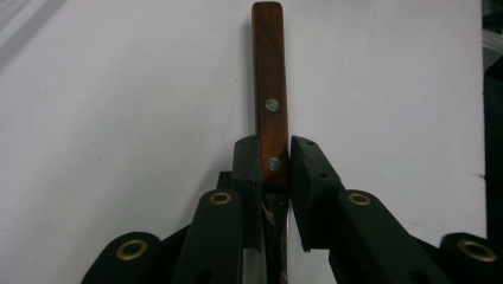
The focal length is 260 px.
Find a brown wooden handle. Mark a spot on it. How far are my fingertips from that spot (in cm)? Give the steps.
Where the fingertips would meet: pixel (273, 158), depth ≈ 11.4 cm
Brown wooden handle: pixel (271, 116), depth ≈ 9.7 cm
Forward = object depth − fingertip depth = 9.7 − 11.4 = -1.7 cm
Right of the fingertips ≈ -0.2 cm
Down from the fingertips ≈ -1.7 cm
Distance = √(forward² + right² + down²) = √((-1.7)² + (-0.2)² + (-1.7)²) = 2.4 cm
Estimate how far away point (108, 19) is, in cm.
13.8
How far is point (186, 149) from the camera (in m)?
0.115
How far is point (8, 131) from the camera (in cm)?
11.1
